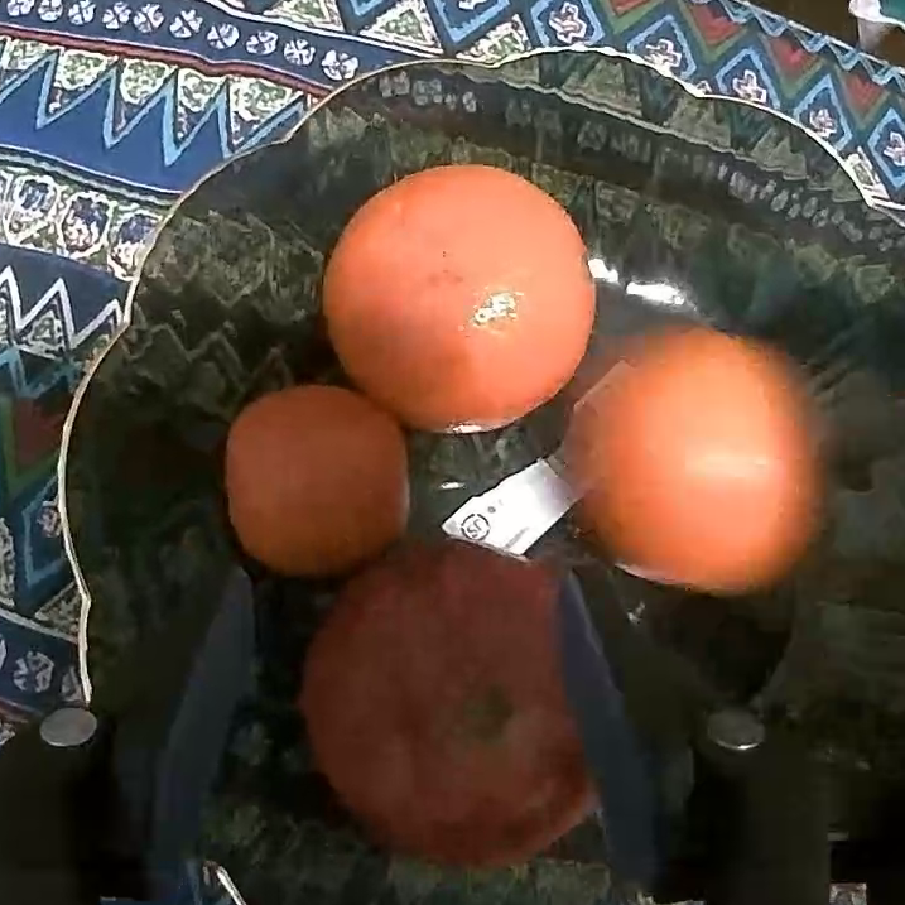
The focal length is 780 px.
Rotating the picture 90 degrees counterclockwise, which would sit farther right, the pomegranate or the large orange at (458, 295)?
The pomegranate
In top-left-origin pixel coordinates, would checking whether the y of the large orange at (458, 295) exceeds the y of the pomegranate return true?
No
